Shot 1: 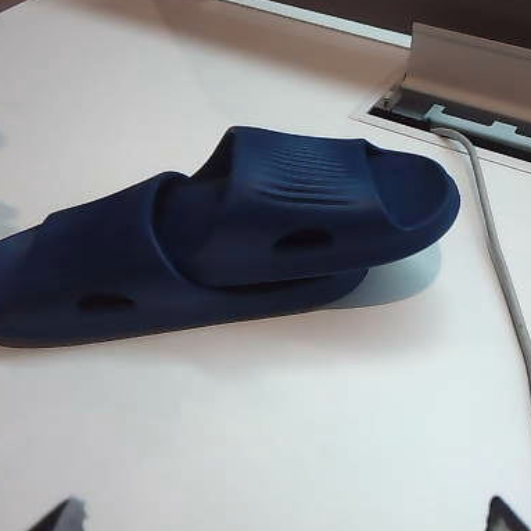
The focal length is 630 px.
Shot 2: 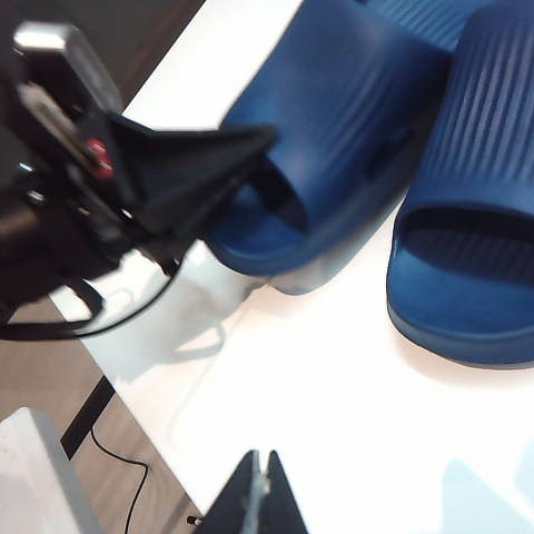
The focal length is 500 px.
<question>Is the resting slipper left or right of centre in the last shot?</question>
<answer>right</answer>
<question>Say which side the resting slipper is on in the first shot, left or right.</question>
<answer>left</answer>
